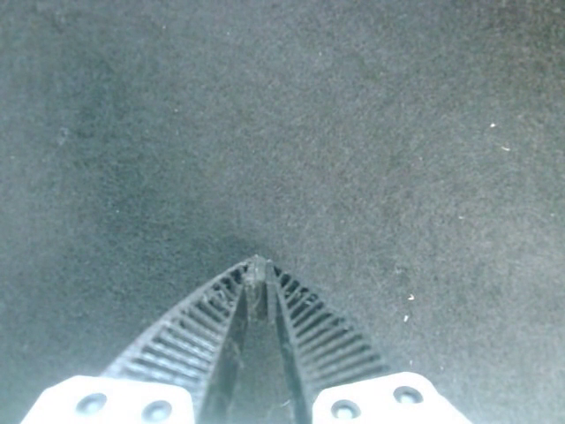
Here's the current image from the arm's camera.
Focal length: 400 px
The distance between the lens and the spot at (7, 226) is 168 mm.
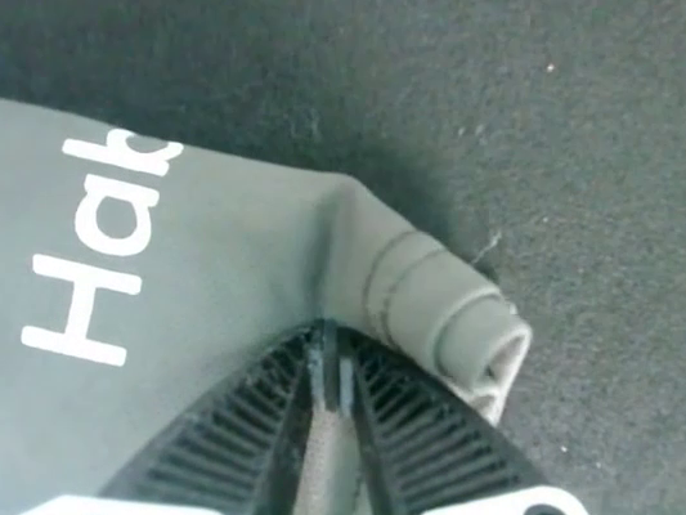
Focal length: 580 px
The distance between the lens and the spot at (639, 65) is 134 mm.
